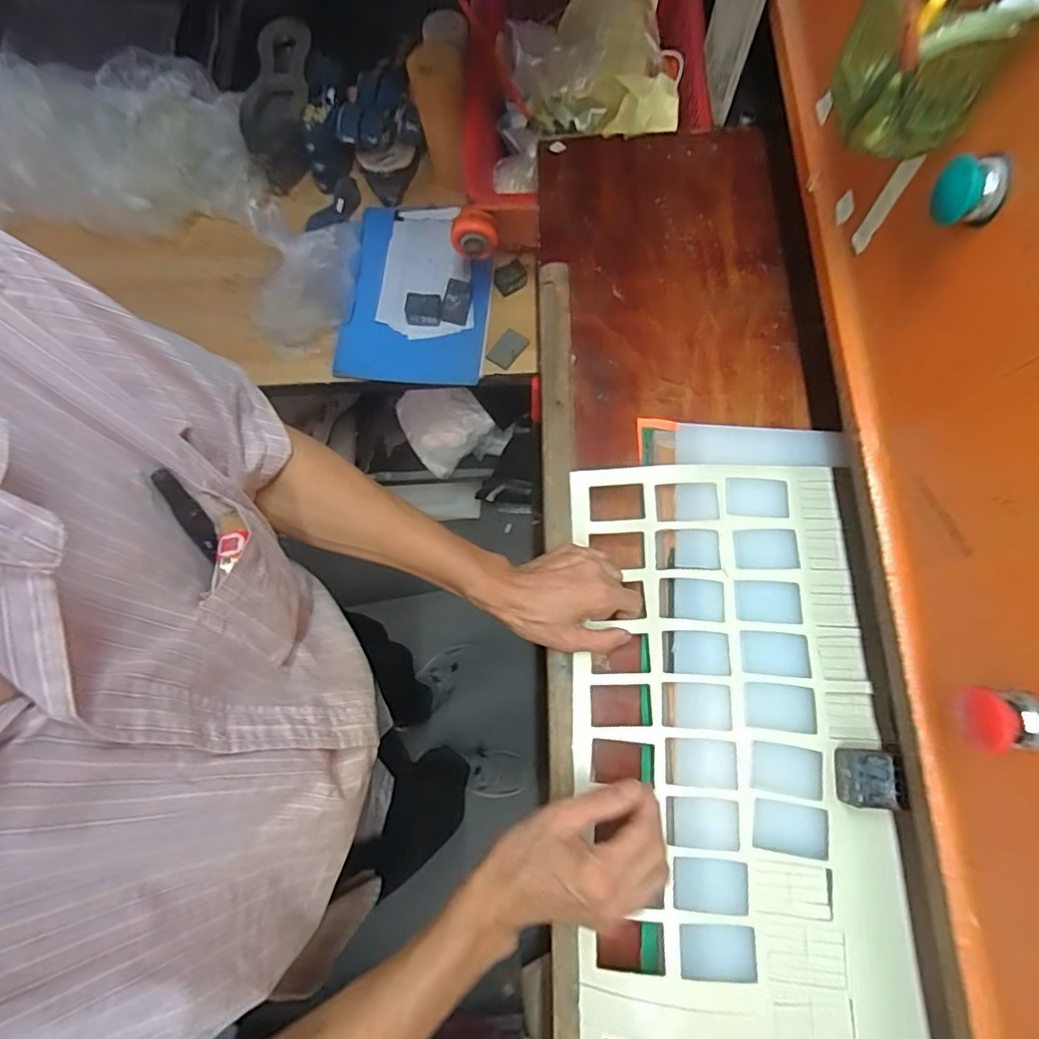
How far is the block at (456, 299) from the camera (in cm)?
89.2
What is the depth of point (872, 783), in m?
0.455
